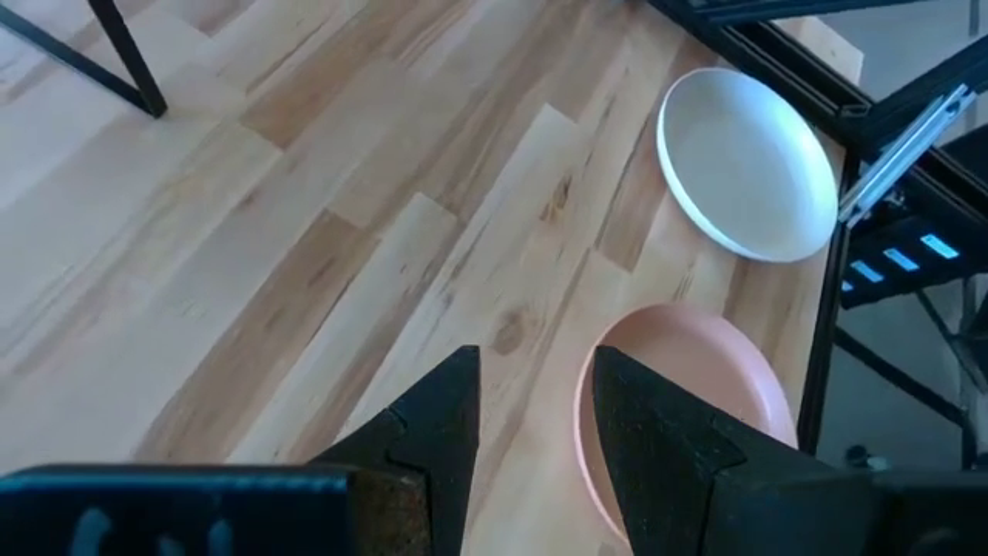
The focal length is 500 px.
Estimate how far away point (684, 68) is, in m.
0.52
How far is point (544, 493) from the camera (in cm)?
32.4
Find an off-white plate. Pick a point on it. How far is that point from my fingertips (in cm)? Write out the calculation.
Where the fingertips would meet: at (543, 369), depth ≈ 11.0 cm
Off-white plate: at (743, 156), depth ≈ 50.1 cm
Ahead = object depth − fingertip depth = 50.1 − 11.0 = 39.1 cm
Right of the fingertips ≈ 23.8 cm
Down from the fingertips ≈ -14.5 cm
Straight-line distance = √(ahead² + right² + down²) = √(39.1² + 23.8² + (-14.5)²) = 48.0 cm
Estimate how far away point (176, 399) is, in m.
0.27
